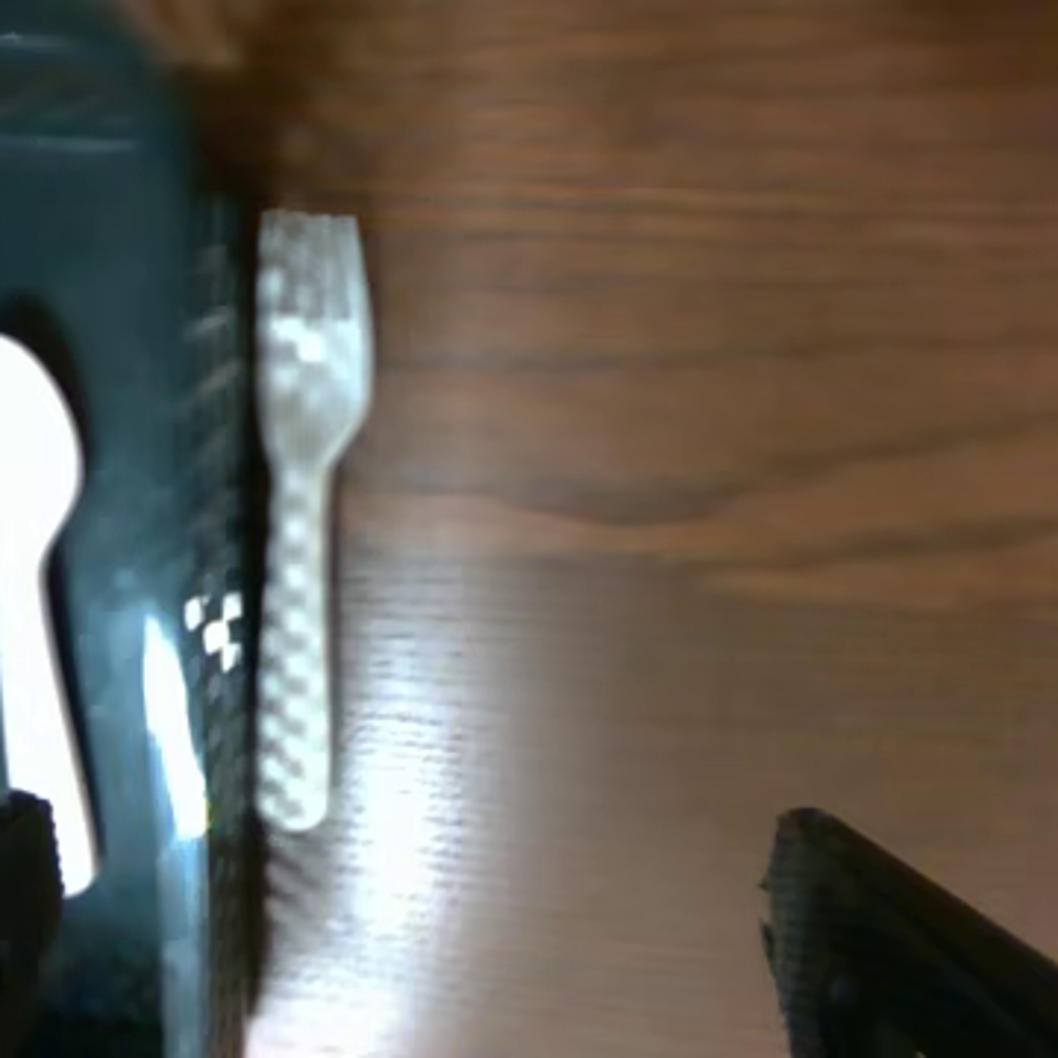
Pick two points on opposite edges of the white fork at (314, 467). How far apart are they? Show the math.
Actual size ≈ 15.6 cm
Edge pixels: (312, 827), (316, 219)
Apparent size = √((316 − 312)² + (827 − 219)²) = 608 px
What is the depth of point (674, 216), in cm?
20.4
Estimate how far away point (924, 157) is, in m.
0.194
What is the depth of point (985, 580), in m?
0.221
